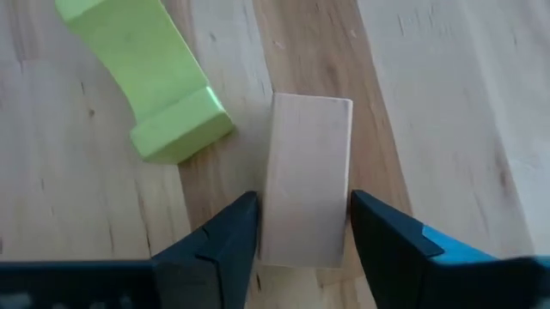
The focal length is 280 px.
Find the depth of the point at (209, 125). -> Roughly 90 millimeters.
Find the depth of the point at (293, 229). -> Roughly 90 millimeters.
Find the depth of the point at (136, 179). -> Roughly 106 millimeters.
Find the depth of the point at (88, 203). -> Roughly 105 millimeters.
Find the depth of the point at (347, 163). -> Roughly 93 millimeters.
